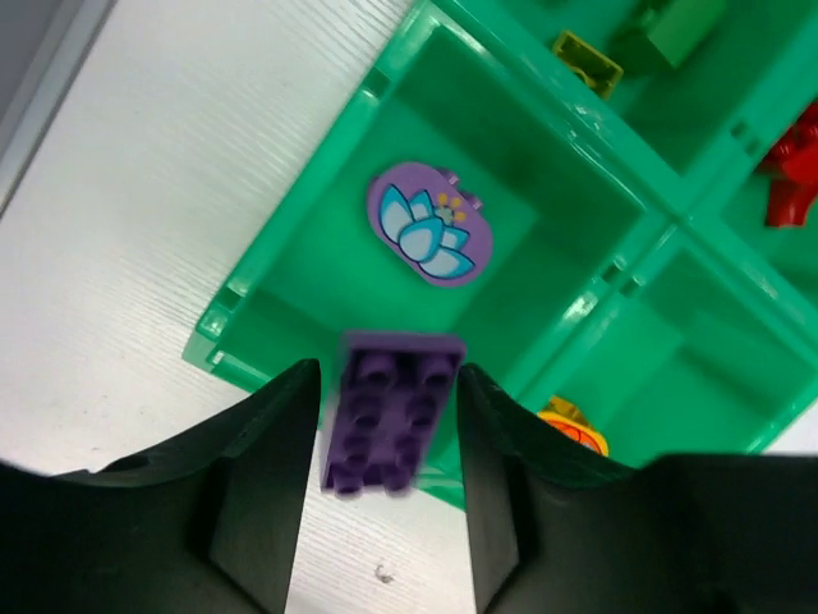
I'd like the distance from the camera to the purple studded lego seen at (399, 374). In inches, please. -> 4.8 inches
Give me the width of the purple studded lego seen at (399, 374), please. In inches, please. -> 1.1 inches
